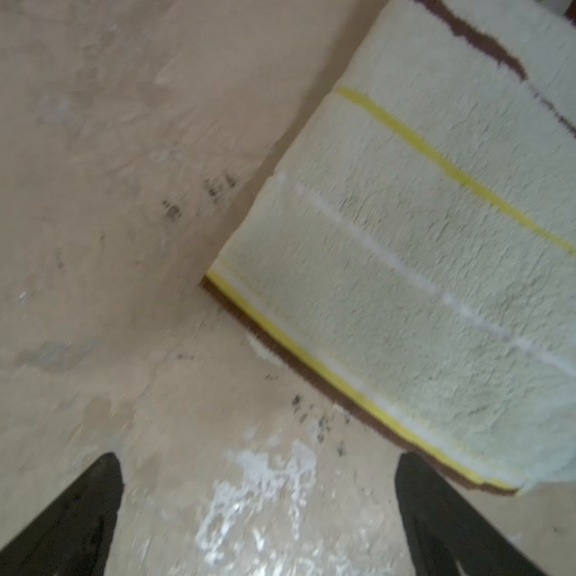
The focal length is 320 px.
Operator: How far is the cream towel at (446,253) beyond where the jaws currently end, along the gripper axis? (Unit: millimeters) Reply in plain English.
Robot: Approximately 79 millimeters.
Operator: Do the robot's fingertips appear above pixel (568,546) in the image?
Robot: Yes.
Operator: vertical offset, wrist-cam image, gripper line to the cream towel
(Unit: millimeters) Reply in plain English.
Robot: Move 34 millimeters up.
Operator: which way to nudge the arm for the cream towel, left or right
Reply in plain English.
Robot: I'd say right.
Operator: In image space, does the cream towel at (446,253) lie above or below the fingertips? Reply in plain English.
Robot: In the shot, the cream towel at (446,253) is above the fingertips.
